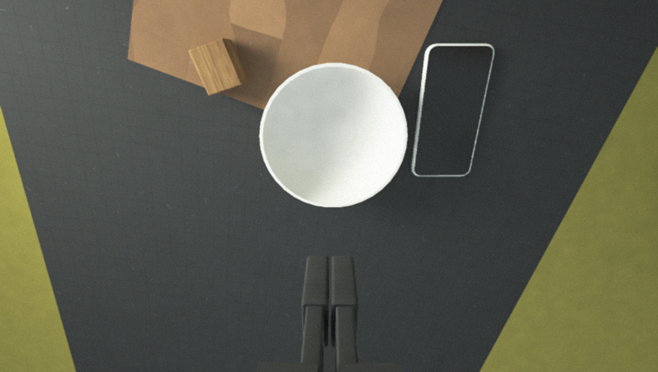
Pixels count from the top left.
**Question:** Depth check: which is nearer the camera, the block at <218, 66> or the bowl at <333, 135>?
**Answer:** block

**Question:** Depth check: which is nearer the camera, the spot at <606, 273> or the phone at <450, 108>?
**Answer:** phone at <450, 108>

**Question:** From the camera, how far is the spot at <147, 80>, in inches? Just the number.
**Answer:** 13.7

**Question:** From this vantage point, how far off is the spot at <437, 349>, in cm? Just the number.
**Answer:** 54.1

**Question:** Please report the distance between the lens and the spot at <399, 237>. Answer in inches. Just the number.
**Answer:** 17.4

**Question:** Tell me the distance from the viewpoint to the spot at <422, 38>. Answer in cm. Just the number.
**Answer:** 33.3

